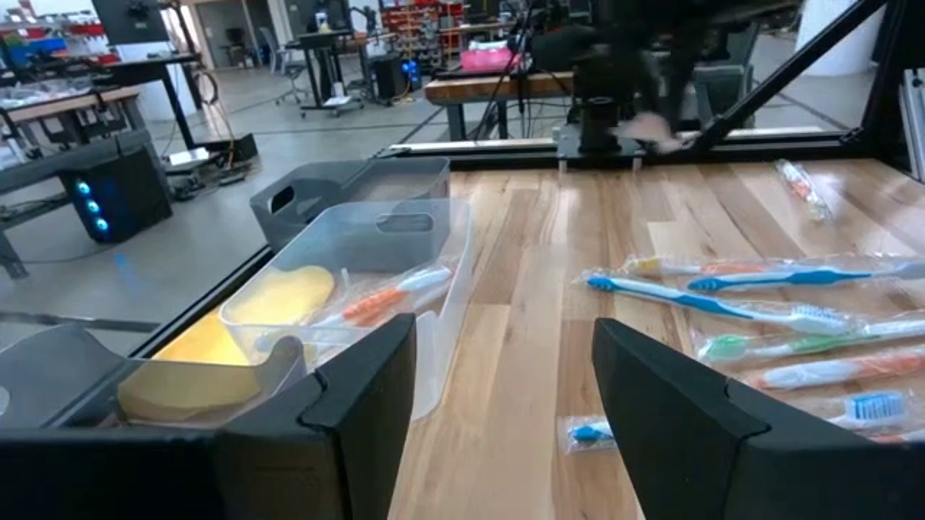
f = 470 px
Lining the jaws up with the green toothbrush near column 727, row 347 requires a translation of 0.168m to the right and 0.106m down.
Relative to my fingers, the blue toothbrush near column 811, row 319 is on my right.
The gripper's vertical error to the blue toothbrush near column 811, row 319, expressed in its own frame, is 0.092m down.
